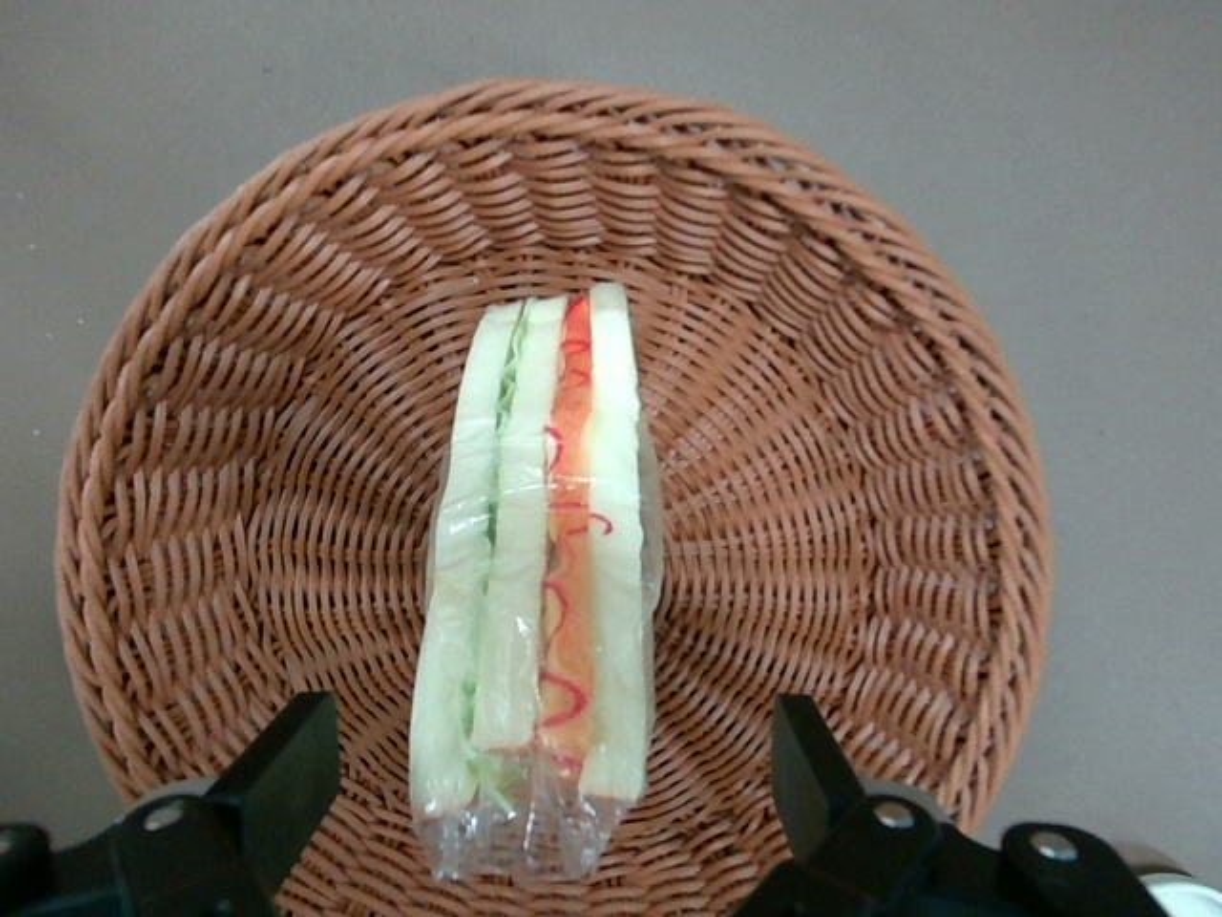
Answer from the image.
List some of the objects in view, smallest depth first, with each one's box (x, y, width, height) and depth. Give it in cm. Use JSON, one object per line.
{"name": "wrapped sandwich", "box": [411, 283, 250, 594], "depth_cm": 14.9}
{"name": "brown wicker basket", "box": [57, 80, 991, 835], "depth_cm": 25.8}

